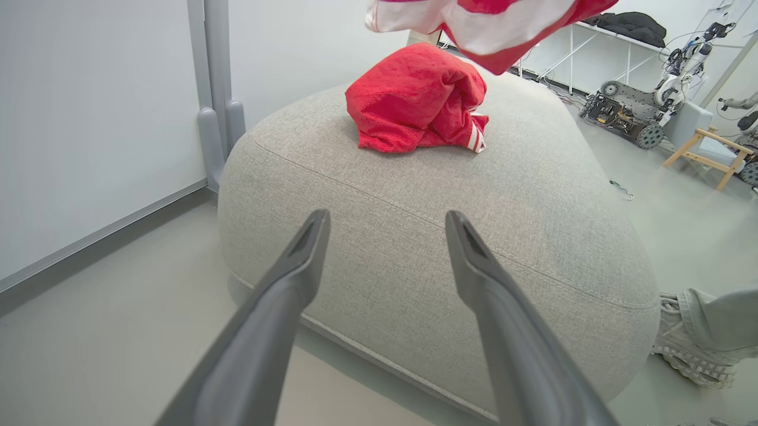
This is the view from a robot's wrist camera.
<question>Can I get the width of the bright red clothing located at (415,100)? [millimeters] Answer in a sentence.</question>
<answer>The span of the bright red clothing located at (415,100) from edge to edge is 164mm.</answer>
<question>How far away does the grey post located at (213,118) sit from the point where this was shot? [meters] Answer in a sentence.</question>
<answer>The z-distance from the camera to the grey post located at (213,118) is 0.566m.</answer>
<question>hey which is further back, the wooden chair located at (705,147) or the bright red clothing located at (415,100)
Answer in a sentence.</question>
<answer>Measured from the camera, the farther of the wooden chair located at (705,147) and the bright red clothing located at (415,100) is the wooden chair.</answer>
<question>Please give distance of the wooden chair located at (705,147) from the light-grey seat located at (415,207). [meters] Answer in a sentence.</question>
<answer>The light-grey seat located at (415,207) lies at a distance from the wooden chair located at (705,147) of about 2.896m.</answer>
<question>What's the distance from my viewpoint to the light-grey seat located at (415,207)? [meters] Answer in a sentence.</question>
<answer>From the lens, the light-grey seat located at (415,207) is about 0.301m away.</answer>
